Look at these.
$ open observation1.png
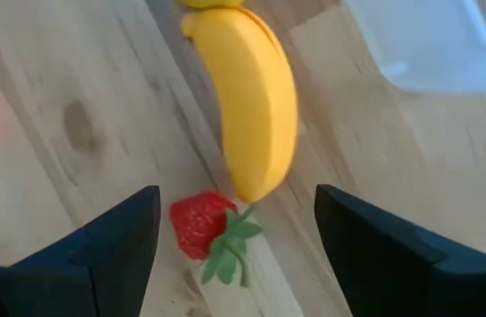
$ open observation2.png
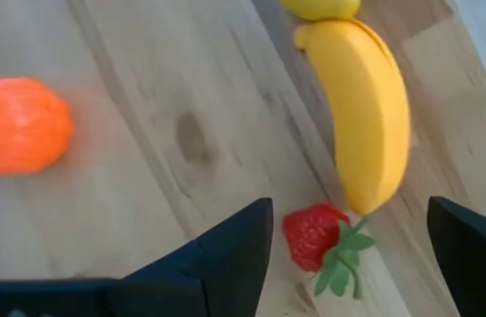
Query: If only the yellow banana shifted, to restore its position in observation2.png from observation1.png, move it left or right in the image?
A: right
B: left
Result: A: right
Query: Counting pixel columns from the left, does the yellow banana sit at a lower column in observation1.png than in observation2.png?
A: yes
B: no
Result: A: yes
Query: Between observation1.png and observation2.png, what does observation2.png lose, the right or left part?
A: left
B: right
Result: B: right
